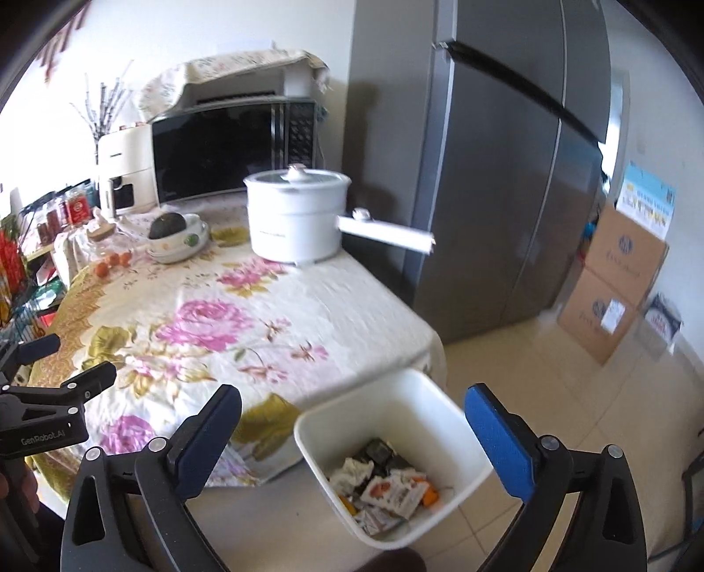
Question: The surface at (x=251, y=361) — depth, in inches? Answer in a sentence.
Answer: In this image, the depth of the surface at (x=251, y=361) is roughly 13.6 inches.

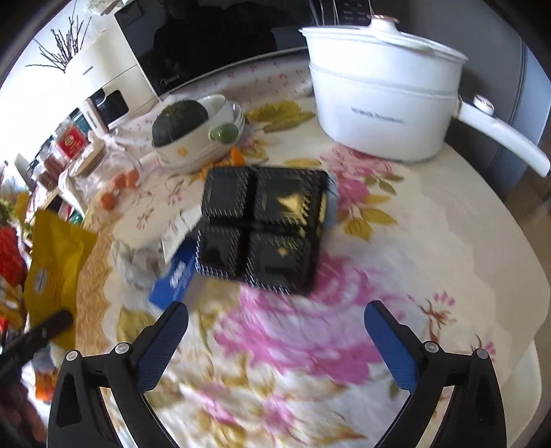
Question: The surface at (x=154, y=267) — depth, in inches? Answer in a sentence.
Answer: In this image, the depth of the surface at (x=154, y=267) is roughly 9.1 inches.

